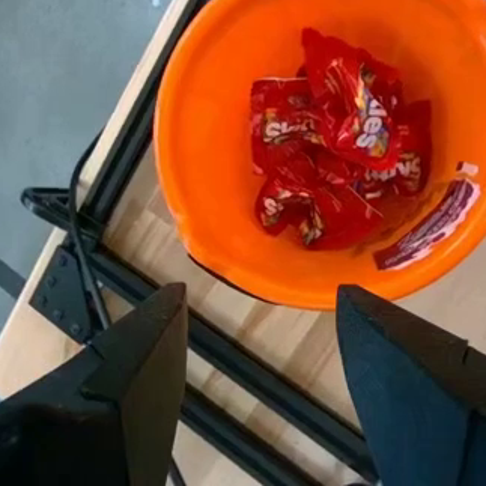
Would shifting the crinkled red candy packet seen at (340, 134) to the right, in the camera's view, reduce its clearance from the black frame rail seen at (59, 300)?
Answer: No
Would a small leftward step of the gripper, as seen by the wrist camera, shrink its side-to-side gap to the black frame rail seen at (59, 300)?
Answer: Yes
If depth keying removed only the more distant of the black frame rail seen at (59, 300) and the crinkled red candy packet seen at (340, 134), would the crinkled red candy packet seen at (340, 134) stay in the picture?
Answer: Yes
